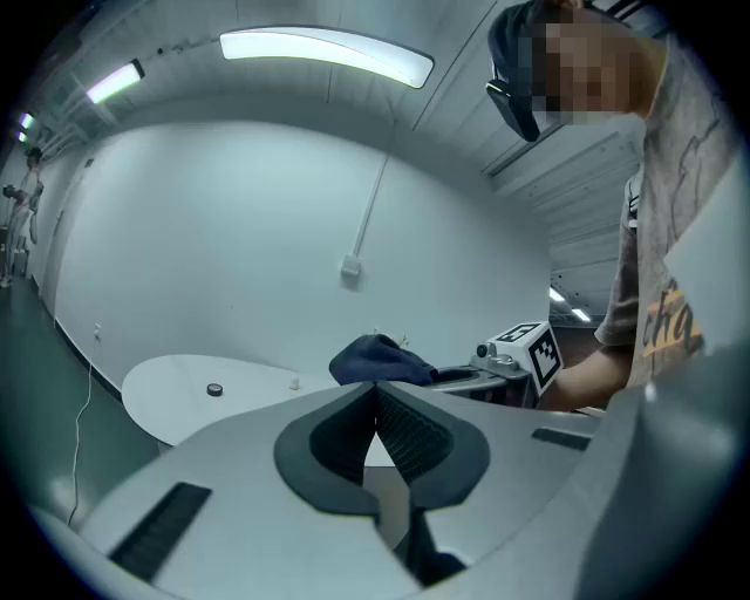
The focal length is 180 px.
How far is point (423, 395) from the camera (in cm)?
8.6
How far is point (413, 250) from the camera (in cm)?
99.8
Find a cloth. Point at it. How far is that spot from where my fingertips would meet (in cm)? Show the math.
Where the fingertips would meet: at (386, 379), depth ≈ 11.0 cm
Cloth: at (370, 356), depth ≈ 19.7 cm
Ahead = object depth - fingertip depth = 19.7 - 11.0 = 8.7 cm
Right of the fingertips ≈ -1.2 cm
Down from the fingertips ≈ 1.4 cm
Straight-line distance = sqrt(ahead^2 + right^2 + down^2) = sqrt(8.7^2 + (-1.2)^2 + 1.4^2) = 8.9 cm
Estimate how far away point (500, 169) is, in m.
1.186
